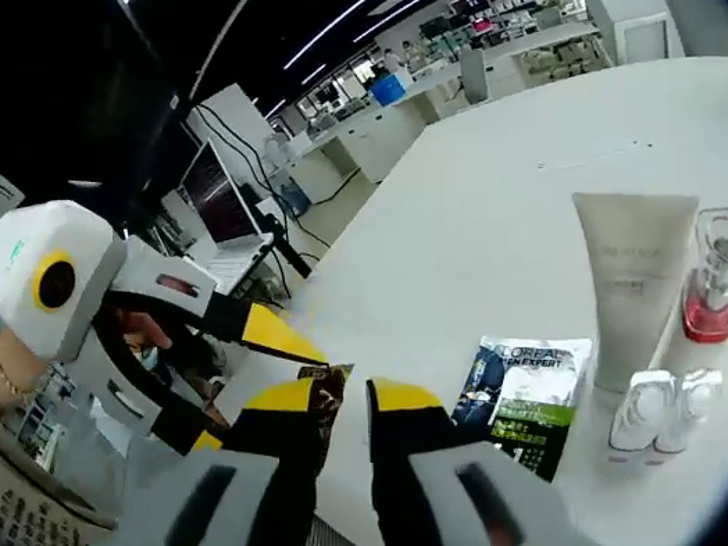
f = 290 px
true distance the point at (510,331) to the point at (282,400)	25.9 centimeters
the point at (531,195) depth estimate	39.6 centimeters
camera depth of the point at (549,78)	255.3 centimeters
